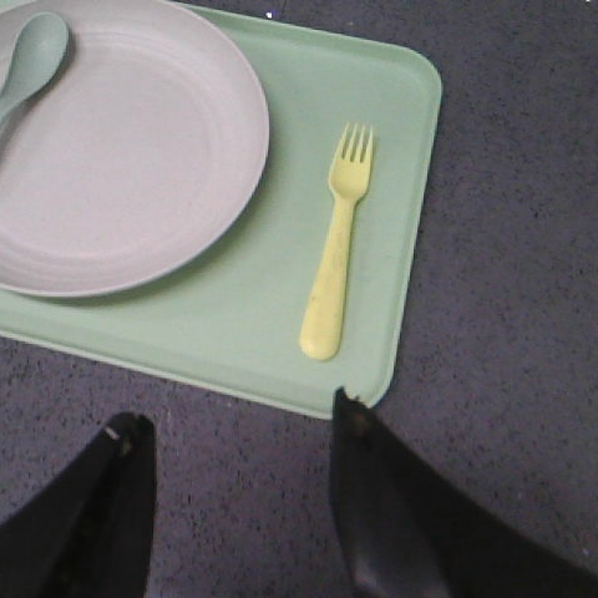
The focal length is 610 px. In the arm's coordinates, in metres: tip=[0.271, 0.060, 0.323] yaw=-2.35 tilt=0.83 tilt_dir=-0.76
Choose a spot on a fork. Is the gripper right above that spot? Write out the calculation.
Fork: pixel (349, 171)
Where the gripper would land: (253, 543)
Offset right in the picture ≈ 0.067 m
Offset up in the picture ≈ 0.215 m
Picture right, in the arm's axes = (cos(yaw), sin(yaw)) = (cos(-2.35), sin(-2.35)) = (-0.703, -0.711)
Picture up, in the arm's axes = (-sin(yaw), cos(yaw)) = (0.711, -0.703)
Move = offset right × picture right + offset up × picture up = 0.067 × (-0.703, -0.711) + 0.215 × (0.711, -0.703) = (0.106, -0.199) m
Target = tip + move = (0.271, 0.060) + (0.106, -0.199) = (0.377, -0.139) m
Length of the move = √(0.106² + (-0.199)²) = 0.225 m
Lined up (within 0.02 m)? 0.225 ≥ 0.02, so no
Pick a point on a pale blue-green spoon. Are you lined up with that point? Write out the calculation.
Pale blue-green spoon: pixel (41, 42)
Where the gripper would land: (253, 543)
Offset right in the picture ≈ -0.133 m
Offset up in the picture ≈ 0.311 m
Picture right, in the arm's axes = (cos(yaw), sin(yaw)) = (cos(-2.35), sin(-2.35)) = (-0.703, -0.711)
Picture up, in the arm's axes = (-sin(yaw), cos(yaw)) = (0.711, -0.703)
Move = offset right × picture right + offset up × picture up = -0.133 × (-0.703, -0.711) + 0.311 × (0.711, -0.703) = (0.315, -0.124) m
Target = tip + move = (0.271, 0.060) + (0.315, -0.124) = (0.586, -0.064) m
Length of the move = √(0.315² + (-0.124)²) = 0.339 m
Lined up (within 0.02 m)? 0.339 ≥ 0.02, so no
